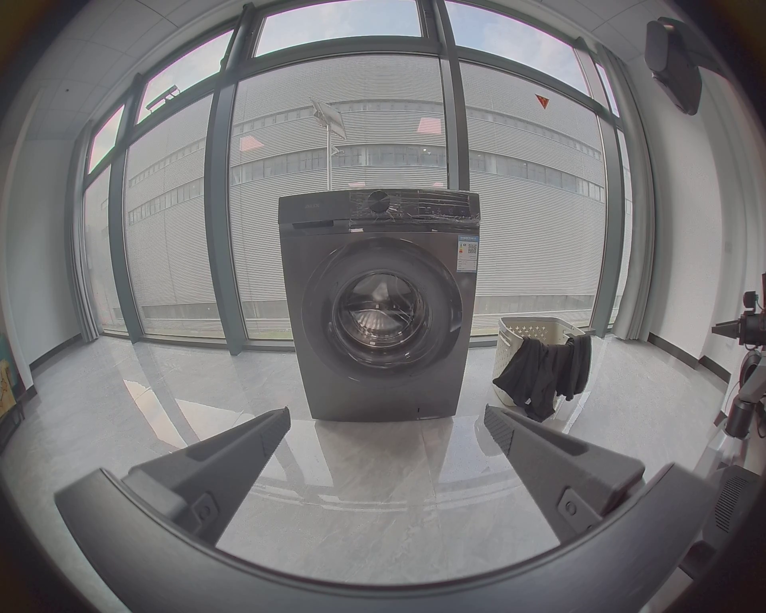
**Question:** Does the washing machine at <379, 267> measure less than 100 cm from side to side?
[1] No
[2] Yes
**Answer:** [2]

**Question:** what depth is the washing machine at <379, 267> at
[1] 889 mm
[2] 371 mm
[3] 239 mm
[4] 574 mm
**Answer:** [4]

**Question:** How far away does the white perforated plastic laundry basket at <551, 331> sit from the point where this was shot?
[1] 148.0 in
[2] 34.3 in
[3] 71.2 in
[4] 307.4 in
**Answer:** [2]

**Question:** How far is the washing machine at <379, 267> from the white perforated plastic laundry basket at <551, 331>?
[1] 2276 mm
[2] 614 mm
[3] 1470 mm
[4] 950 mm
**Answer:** [4]

